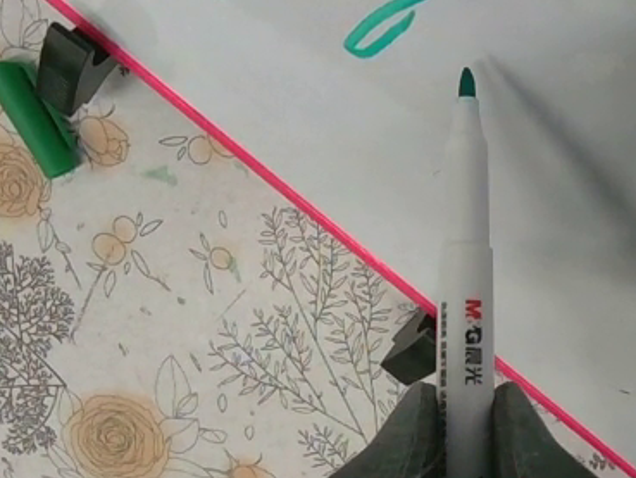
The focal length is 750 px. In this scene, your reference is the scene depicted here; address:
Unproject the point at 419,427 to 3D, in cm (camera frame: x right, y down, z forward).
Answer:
(1.6, 2.9, 11.2)

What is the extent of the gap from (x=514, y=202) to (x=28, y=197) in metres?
0.18

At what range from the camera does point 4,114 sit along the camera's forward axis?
296mm

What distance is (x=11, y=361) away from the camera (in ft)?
1.03

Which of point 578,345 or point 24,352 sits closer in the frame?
point 578,345

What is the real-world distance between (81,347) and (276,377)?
76mm

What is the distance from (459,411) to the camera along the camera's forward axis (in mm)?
123

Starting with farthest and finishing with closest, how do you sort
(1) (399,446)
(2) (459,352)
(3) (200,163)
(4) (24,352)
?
(4) (24,352) → (3) (200,163) → (2) (459,352) → (1) (399,446)

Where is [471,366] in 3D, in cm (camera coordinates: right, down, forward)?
(2.7, 2.2, 12.6)

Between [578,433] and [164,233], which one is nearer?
[578,433]

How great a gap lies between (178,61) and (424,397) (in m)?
0.16

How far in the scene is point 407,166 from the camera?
0.826 feet

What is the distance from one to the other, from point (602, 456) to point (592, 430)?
1.3 cm

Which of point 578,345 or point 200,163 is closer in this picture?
point 578,345

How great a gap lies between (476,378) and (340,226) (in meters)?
0.14

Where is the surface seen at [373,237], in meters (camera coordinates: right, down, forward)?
(0.019, 0.000, 0.254)

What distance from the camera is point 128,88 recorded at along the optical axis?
0.28 m

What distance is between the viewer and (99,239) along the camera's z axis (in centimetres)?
29.7

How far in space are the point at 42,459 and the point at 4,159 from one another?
0.392 feet

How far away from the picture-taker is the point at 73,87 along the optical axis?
0.832ft

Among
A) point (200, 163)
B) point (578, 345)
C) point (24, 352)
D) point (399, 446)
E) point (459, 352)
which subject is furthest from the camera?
point (24, 352)

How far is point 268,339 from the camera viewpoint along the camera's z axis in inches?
11.41

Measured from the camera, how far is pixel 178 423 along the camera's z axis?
0.30 metres
